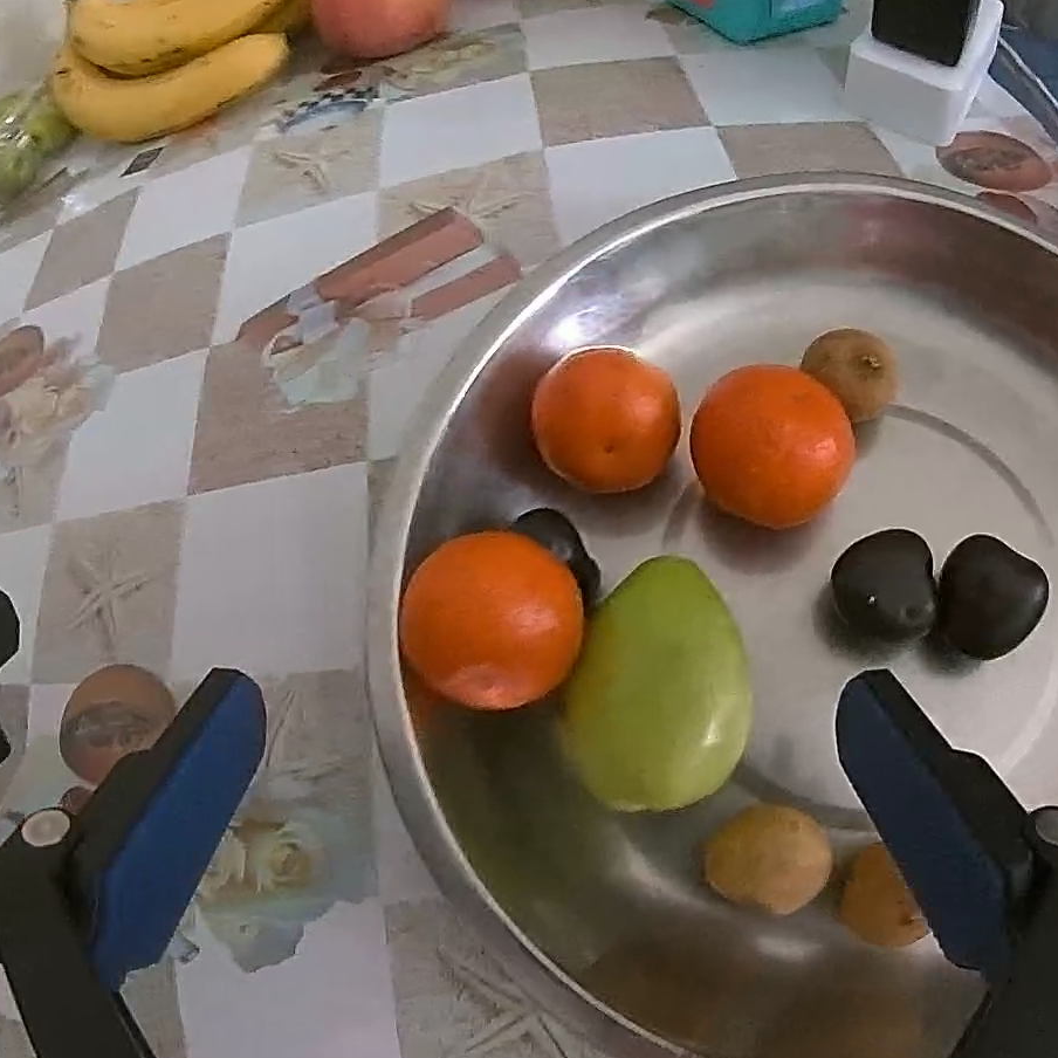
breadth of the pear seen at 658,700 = 0.038 metres
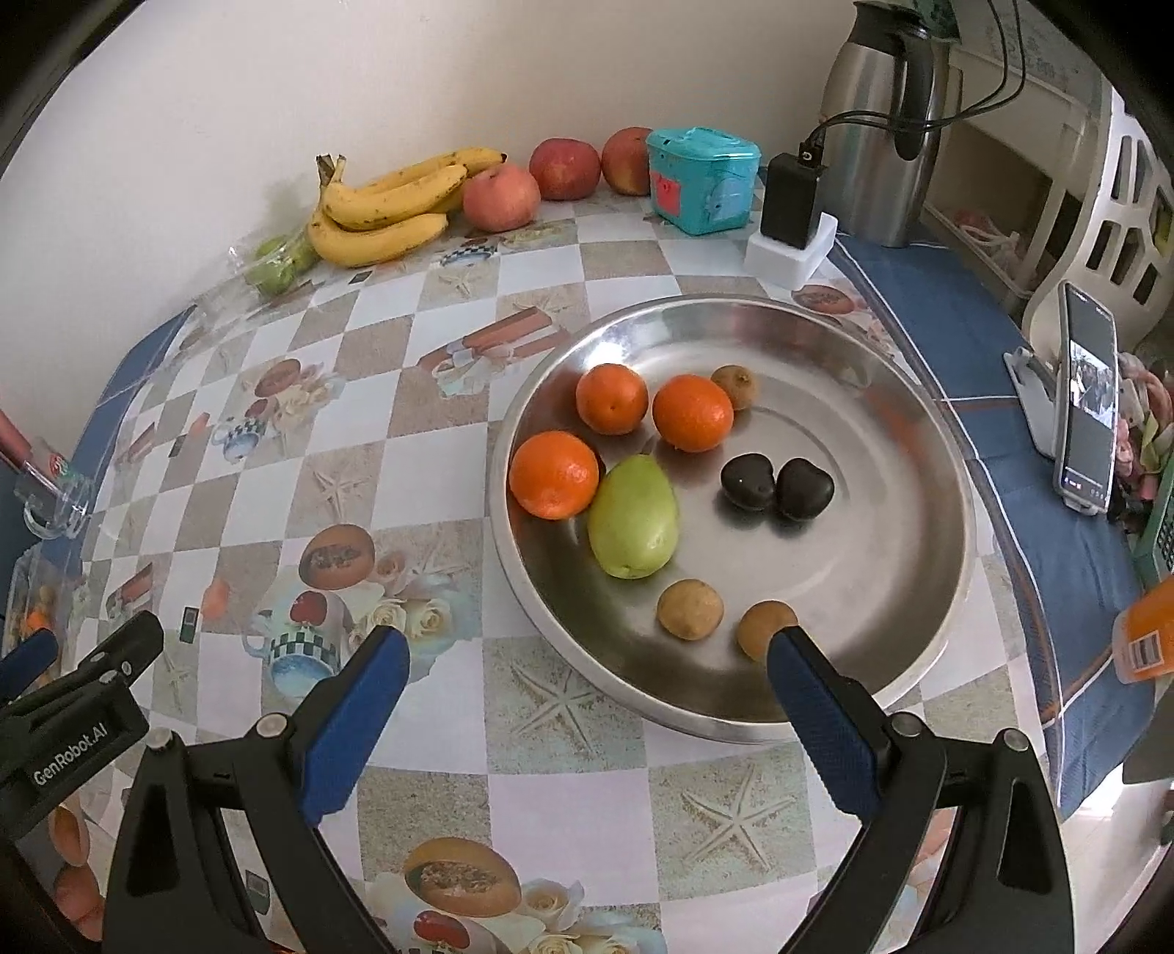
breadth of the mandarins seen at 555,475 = 0.038 metres
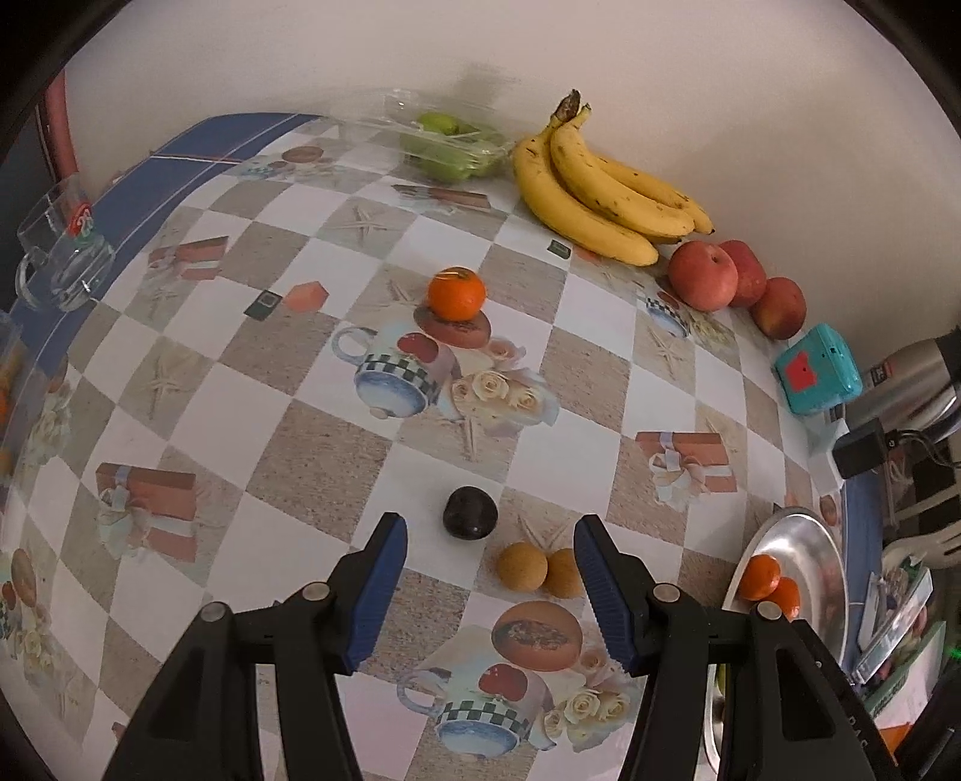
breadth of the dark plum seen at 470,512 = 0.028 metres
